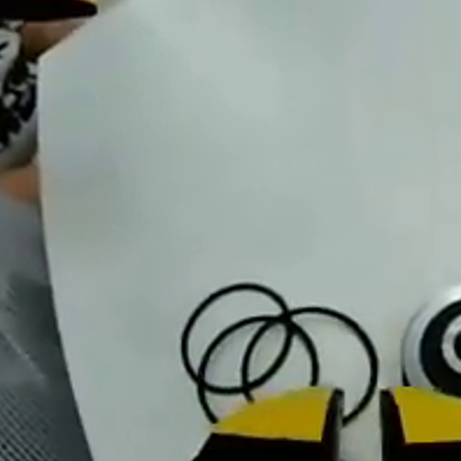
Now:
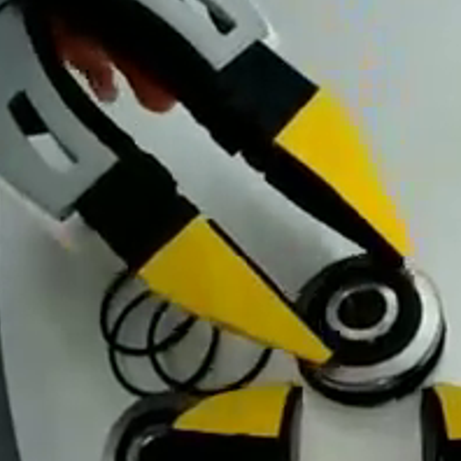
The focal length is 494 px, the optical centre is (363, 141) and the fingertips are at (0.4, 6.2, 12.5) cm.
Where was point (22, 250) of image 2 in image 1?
[85, 276]
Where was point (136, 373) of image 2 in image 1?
[226, 407]
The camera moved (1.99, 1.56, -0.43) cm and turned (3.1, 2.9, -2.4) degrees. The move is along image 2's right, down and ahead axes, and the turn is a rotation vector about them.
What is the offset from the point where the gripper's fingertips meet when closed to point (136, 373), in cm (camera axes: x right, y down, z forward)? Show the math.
Match in image 1: (226, 407)
Lens distortion: large, but it mostly cancels out here
Corrected for the turn = (226, 407) rotated by (-3.1, -2.9, 2.4) degrees = (182, 440)
Disparity in y = 440 − 373 = 67 px
Pixels from centre = 440 − 141 = 299 px
Depth = (focal length × move down − pixels from centre × move ahead) ÷ disparity = (494 × 1.56 − 299 × (-0.43)) ÷ 67 = (770.64 − (-128.57)) ÷ 67 = 899.21 ÷ 67 = 13.4 cm
Right of the camera ≈ -7.3 cm
Down from the camera ≈ 7.5 cm
From the fingertips = (right, down, depth) − fingertips = (-7.3, 7.5, 13.4) − (0.4, 6.2, 12.5) = (-7.7, 1.3, 0.9) cm
If I closed now, would that point be between the fingertips? no
